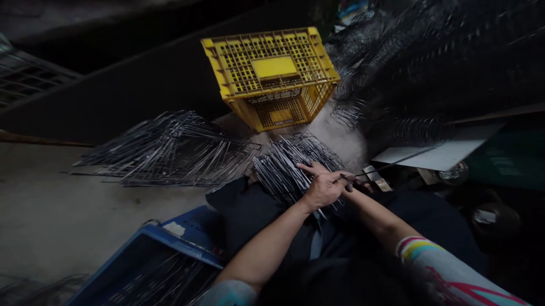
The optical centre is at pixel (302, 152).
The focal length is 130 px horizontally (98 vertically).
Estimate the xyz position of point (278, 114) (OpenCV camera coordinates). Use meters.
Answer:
(-0.143, -0.306, 0.802)

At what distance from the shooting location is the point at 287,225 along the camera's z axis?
258 mm

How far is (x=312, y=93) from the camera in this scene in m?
0.640

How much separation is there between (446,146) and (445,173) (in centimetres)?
20.2

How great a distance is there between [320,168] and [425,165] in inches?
18.76

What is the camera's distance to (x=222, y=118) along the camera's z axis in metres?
0.757

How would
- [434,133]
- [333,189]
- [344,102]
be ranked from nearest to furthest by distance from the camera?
[333,189], [434,133], [344,102]

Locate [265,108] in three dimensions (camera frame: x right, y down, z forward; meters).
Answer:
(-0.222, -0.349, 0.806)

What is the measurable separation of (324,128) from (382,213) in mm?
686

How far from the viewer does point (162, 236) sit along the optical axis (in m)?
0.465

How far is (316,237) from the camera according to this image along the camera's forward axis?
39.1 cm

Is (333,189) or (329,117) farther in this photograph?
(329,117)

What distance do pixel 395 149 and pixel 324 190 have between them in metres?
0.768

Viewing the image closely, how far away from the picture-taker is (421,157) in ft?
2.024

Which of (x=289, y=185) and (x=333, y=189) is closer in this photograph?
(x=333, y=189)

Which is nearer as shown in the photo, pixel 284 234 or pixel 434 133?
pixel 284 234

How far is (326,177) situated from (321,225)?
0.291 metres

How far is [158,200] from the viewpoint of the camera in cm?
75.7

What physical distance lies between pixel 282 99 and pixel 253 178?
66.7 centimetres

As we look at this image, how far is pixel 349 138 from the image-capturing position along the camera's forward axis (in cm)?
88.3

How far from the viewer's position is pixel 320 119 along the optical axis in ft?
2.822

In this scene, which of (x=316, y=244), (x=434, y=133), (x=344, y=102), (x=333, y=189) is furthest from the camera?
(x=344, y=102)

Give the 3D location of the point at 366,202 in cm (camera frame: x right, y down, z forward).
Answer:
(16.4, 16.9, 34.1)
